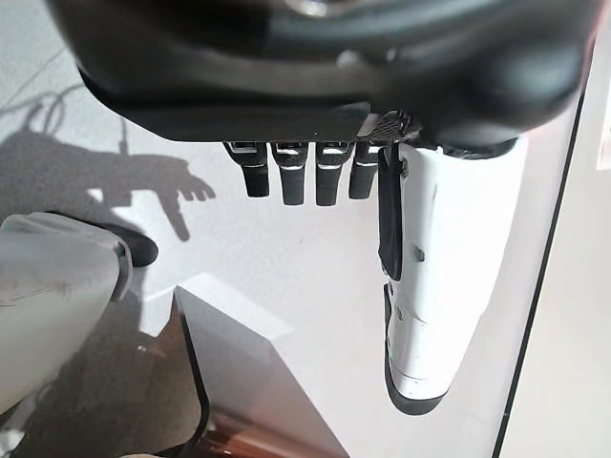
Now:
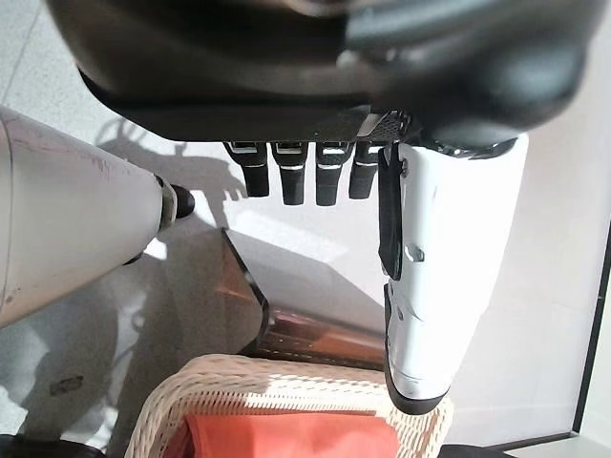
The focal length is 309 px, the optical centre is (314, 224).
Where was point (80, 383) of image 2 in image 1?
out of view
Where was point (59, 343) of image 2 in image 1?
out of view
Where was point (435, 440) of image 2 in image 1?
out of view
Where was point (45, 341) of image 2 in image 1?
out of view
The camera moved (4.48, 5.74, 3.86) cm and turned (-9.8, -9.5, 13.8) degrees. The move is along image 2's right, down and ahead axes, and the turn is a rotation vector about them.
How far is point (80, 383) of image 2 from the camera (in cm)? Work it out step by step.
Same point in image 1: out of view, so can't triangulate
Depth by eye ~ 53.2 cm
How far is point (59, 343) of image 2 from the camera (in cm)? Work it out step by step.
Same point in image 1: out of view, so can't triangulate
Depth by eye ~ 52.0 cm
